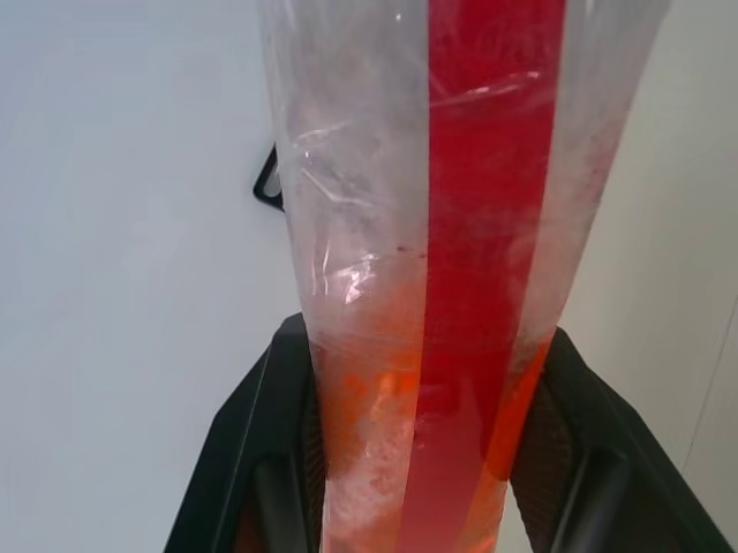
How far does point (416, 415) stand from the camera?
0.220ft

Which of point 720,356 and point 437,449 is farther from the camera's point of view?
point 720,356

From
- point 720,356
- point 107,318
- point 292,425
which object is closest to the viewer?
point 292,425

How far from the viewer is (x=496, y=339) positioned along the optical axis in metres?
0.061

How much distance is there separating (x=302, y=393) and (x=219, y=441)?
0.51 inches

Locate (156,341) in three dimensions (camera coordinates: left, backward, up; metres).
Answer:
(0.231, -0.488, -0.069)

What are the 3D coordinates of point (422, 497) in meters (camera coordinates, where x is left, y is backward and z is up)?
(-0.009, -0.077, -0.037)

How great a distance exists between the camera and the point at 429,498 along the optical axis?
77 millimetres

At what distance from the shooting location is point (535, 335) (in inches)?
2.44

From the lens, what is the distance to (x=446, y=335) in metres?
0.061

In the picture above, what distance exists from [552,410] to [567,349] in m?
0.011

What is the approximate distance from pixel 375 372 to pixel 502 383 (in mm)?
18

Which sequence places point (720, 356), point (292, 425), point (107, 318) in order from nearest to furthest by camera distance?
1. point (292, 425)
2. point (720, 356)
3. point (107, 318)

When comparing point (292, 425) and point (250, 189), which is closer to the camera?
point (292, 425)

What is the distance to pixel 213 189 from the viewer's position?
505mm

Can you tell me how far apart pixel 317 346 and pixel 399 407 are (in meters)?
0.015

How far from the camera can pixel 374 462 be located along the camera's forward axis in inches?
2.89

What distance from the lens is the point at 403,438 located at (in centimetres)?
7.0

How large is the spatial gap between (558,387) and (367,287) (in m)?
0.030

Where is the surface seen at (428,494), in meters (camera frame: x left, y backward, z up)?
(-0.010, -0.076, -0.037)

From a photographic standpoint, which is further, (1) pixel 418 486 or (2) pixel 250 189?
(2) pixel 250 189

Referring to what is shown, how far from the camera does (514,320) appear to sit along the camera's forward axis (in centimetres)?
6.1
